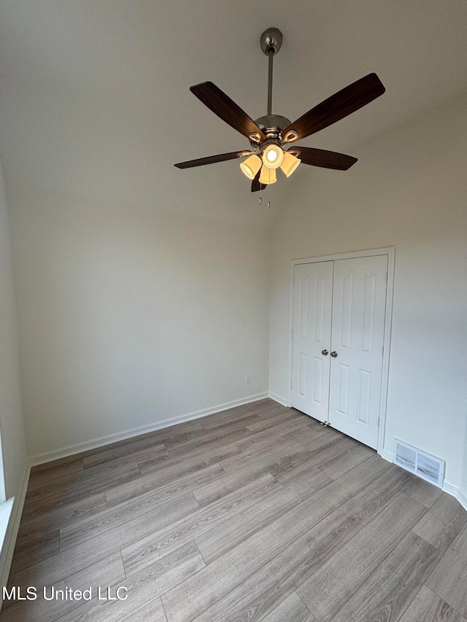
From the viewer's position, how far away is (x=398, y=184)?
7.30ft

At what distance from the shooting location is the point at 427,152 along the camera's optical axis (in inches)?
79.9

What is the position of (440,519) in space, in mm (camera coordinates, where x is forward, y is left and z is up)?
(1772, -1510, -1524)

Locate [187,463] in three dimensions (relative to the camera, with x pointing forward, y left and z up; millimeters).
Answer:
(2389, 456, -1501)

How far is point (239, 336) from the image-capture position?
11.7ft

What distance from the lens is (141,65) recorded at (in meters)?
1.53

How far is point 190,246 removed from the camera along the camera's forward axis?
3062 millimetres

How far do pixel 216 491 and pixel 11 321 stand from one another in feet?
7.25

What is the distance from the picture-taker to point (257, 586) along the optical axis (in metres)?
1.37

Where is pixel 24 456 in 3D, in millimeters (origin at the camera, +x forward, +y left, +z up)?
(2232, 1923, -1342)

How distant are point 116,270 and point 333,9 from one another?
2.53m

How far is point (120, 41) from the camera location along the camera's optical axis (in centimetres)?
139

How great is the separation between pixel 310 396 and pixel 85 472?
2619 millimetres

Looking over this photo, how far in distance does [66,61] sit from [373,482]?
3.81 metres

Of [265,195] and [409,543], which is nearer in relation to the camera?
[409,543]

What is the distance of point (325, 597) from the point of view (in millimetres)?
1318

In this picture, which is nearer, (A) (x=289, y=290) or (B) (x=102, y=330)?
(B) (x=102, y=330)

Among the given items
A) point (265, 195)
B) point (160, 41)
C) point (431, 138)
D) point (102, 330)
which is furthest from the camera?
point (265, 195)

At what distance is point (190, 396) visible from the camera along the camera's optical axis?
3.21 m

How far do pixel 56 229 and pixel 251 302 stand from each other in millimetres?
2455

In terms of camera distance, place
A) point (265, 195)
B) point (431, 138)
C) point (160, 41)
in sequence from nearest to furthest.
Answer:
point (160, 41) < point (431, 138) < point (265, 195)

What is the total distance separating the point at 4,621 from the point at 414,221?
12.3 feet

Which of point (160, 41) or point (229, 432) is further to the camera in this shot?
point (229, 432)
